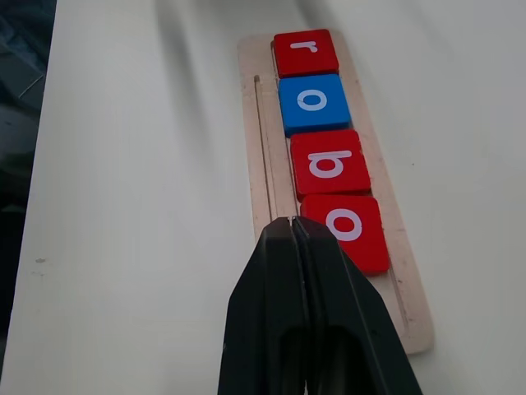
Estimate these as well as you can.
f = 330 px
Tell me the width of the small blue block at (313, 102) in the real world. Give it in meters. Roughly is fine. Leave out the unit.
0.03
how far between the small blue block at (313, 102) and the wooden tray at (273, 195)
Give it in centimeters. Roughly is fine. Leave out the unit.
5
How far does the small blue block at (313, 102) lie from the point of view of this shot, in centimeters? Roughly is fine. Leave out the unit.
16
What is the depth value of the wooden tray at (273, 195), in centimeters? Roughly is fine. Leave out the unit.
15
